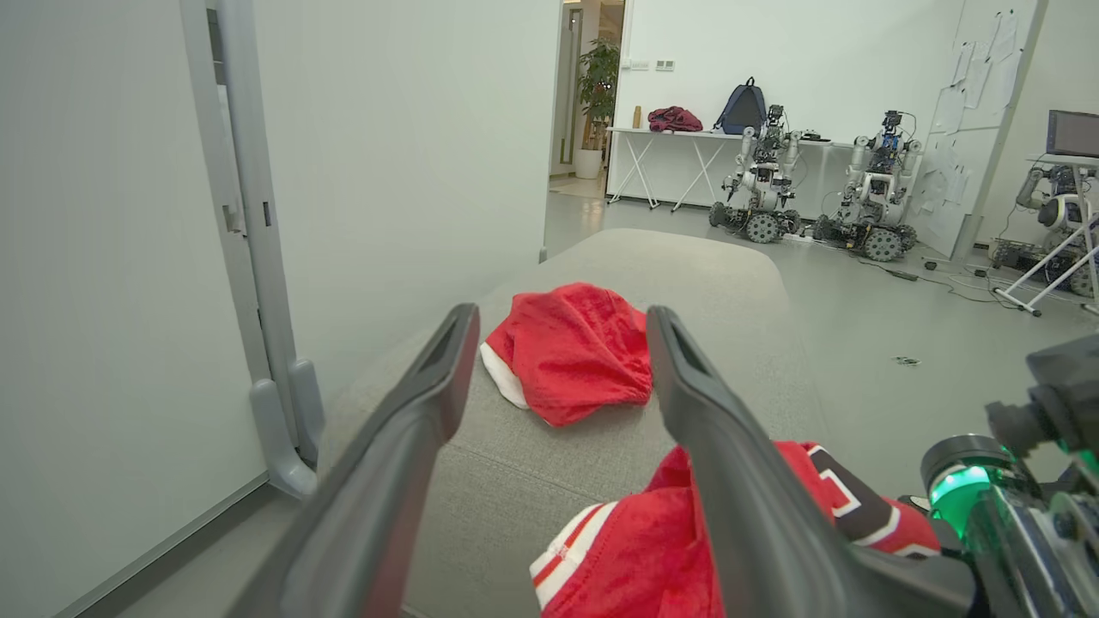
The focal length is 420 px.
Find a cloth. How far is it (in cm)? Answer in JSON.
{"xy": [567, 354], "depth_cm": 40.5}
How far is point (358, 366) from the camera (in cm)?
81.7
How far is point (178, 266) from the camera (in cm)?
50.0
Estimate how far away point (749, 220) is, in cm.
310.6
